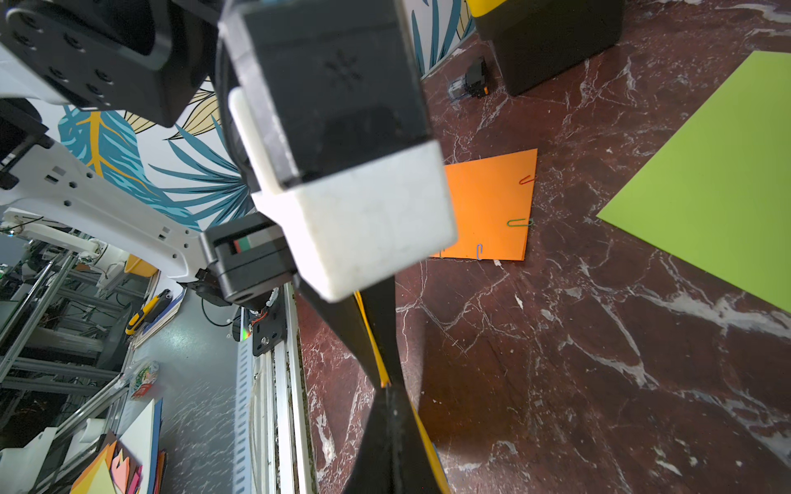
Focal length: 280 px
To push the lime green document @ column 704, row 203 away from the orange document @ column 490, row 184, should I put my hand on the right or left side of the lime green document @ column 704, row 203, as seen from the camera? left
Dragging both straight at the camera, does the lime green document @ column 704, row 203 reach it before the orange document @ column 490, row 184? yes
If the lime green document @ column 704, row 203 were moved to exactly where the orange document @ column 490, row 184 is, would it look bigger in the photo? no
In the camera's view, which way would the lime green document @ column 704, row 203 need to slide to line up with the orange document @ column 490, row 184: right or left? left
